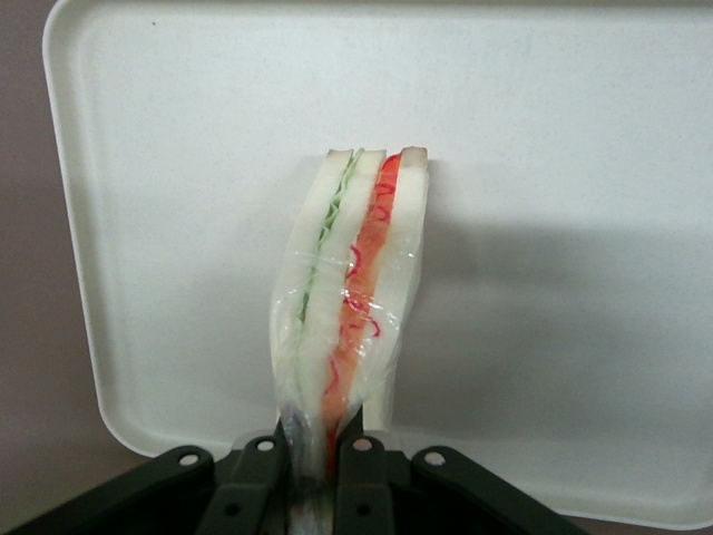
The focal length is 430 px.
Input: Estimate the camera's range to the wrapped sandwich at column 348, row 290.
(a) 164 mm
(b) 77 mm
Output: (a)
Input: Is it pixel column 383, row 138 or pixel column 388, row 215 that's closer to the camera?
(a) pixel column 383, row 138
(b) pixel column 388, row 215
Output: (b)
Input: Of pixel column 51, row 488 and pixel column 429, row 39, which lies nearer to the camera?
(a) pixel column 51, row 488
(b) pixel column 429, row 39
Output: (b)
